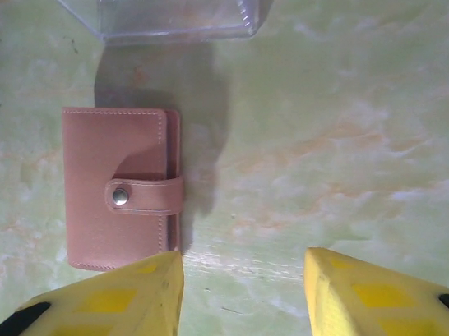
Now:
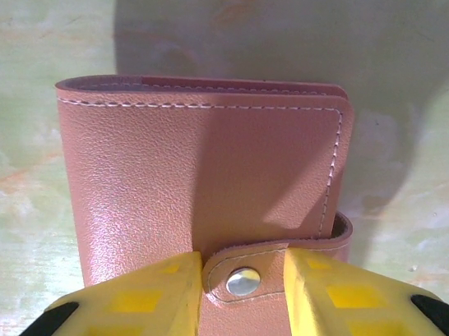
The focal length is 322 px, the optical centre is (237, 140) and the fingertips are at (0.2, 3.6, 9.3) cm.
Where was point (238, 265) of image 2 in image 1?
[117, 187]
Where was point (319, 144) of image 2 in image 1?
[151, 129]
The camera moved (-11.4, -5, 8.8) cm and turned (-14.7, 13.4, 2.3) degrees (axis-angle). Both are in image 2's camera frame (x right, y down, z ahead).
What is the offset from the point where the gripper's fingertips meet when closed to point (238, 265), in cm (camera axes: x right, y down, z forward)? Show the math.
Same point in image 1: (117, 187)
Lens distortion: small
With the camera's turn undone = (117, 187) rotated by (14.7, -13.4, -2.3) degrees = (23, 111)
Disparity in x = 23 - 238 = -215 px
Pixels from centre = 23 - 237 = -214 px
Depth = (focal length * move right - pixels from centre * move ahead) / disparity = (322 * (-11.4) - (-214) * 8.8) / (-215) = (-3670.8 - (-1883.2)) / (-215) = -1787.6 / (-215) = 8.3 cm
Right of the camera = (x - centre x) * depth / focal length = (238 - 237) * 8.3 / 322 = 0.0 cm
Down from the camera = (y - centre y) * depth / focal length = (265 - 140) * 8.3 / 322 = 3.2 cm
Offset = (right, down, depth) - fingertips = (0.0, 3.2, 8.3) - (0.2, 3.6, 9.3) = (-0.2, -0.4, -1.0) cm
Would closing now pinch that exact spot? yes
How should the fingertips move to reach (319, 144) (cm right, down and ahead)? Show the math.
Same point in image 1: (151, 129)
Lens distortion: small
With the camera's turn undone = (151, 129) rotated by (14.7, -13.4, -2.3) degrees = (54, 43)
Disparity in x = 54 - 319 = -265 px
Pixels from centre = 54 - 237 = -183 px
Depth = (focal length * move right - pixels from centre * move ahead) / disparity = (322 * (-11.4) - (-183) * 8.8) / (-265) = (-3670.8 - (-1610.4)) / (-265) = -2060.4 / (-265) = 7.8 cm
Right of the camera = (x - centre x) * depth / focal length = (319 - 237) * 7.8 / 322 = 2.0 cm
Down from the camera = (y - centre y) * depth / focal length = (144 - 140) * 7.8 / 322 = 0.1 cm
Offset = (right, down, depth) - fingertips = (2.0, 0.1, 7.8) - (0.2, 3.6, 9.3) = (1.8, -3.5, -1.5) cm
Would closing now pinch that exact spot? no
